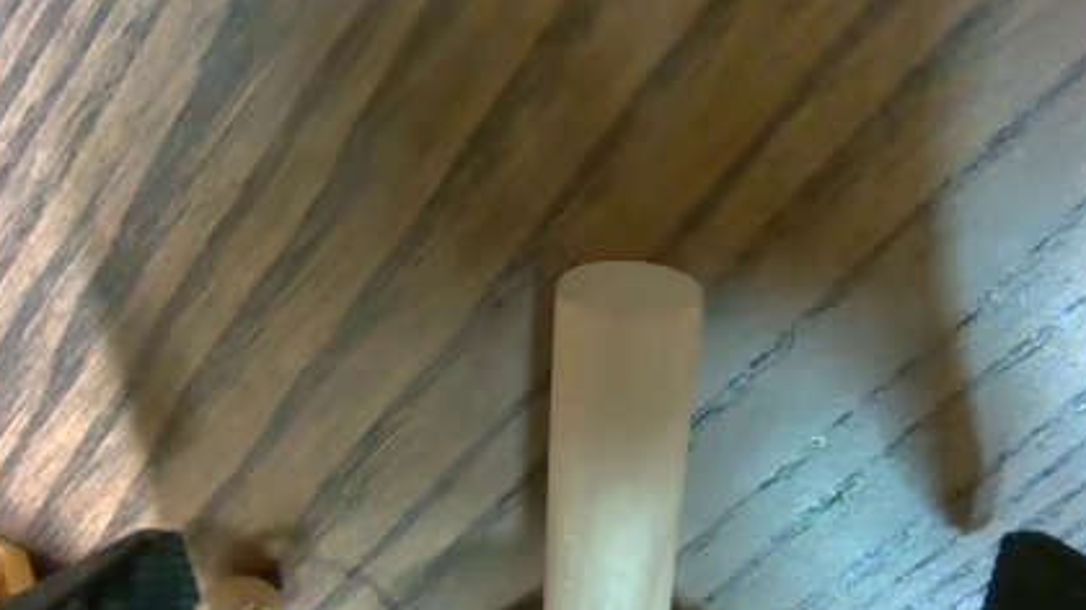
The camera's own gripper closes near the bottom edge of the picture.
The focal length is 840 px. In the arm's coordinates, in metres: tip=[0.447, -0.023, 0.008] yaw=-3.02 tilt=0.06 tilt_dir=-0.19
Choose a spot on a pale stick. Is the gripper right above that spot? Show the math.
Pale stick: pixel (616, 461)
Spot straight below the gripper: (575, 581)
Error right in the picture ~ 0.005 m
Error up in the picture ~ 0.017 m
Picture right, in the arm's axes = (cos(yaw), sin(yaw)) = (cos(-3.02), sin(-3.02)) = (-0.993, -0.121)
Picture up, in the arm's axes = (-sin(yaw), cos(yaw)) = (0.121, -0.993)
Move = error right * picture right + error up * picture up = 0.005 * (-0.993, -0.121) + 0.017 * (0.121, -0.993) = (-0.003, -0.017) m
New position = tip + move = (0.447, -0.023) + (-0.003, -0.017) = (0.444, -0.040) m
Distance to move = sqrt((-0.003)**2 + (-0.017)**2) = 0.017 m
Lined up (within 0.02 m)? 0.017 < 0.02, so yes
